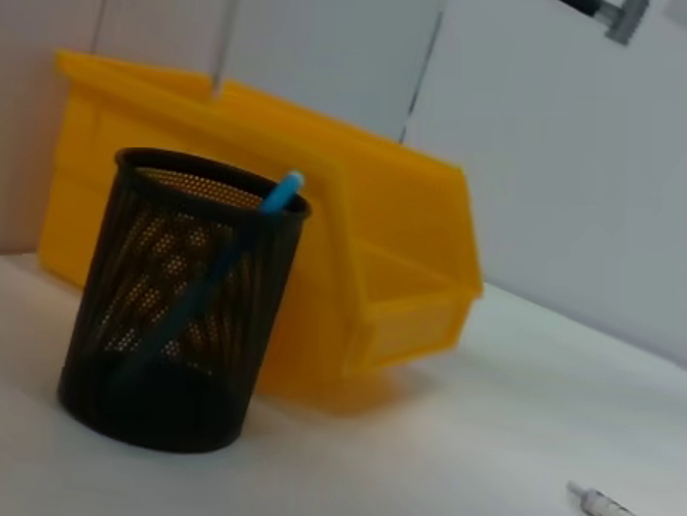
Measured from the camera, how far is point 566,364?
733 mm

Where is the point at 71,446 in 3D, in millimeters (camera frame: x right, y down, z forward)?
(-103, 71, 399)

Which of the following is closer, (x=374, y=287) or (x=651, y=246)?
(x=374, y=287)

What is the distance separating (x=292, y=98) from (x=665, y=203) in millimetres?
314

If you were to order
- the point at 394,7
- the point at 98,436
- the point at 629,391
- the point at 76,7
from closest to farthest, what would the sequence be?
the point at 98,436 → the point at 76,7 → the point at 629,391 → the point at 394,7

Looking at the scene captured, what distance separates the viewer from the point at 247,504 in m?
0.398

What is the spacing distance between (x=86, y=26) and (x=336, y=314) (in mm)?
233

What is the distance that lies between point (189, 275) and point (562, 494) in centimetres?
22.0

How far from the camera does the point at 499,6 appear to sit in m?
0.893

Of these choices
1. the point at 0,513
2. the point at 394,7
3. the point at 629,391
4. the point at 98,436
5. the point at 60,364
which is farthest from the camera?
the point at 394,7

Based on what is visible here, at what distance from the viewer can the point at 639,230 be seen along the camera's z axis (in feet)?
2.804

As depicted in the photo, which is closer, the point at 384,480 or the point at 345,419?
the point at 384,480

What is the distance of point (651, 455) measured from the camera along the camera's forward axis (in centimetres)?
60.1

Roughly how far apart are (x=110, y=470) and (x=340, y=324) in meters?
0.128

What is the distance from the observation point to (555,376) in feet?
2.287

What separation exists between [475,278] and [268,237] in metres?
0.204

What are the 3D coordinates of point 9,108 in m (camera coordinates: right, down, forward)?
(-0.177, -0.079, 0.554)

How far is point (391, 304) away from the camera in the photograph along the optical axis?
1.621 ft

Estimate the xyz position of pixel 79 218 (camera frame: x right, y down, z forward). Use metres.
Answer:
(-0.141, -0.021, 0.557)

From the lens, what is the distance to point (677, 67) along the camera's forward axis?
0.833m

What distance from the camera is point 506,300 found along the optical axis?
0.867 meters

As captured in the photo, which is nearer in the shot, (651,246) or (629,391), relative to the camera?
(629,391)

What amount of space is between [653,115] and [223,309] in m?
0.543
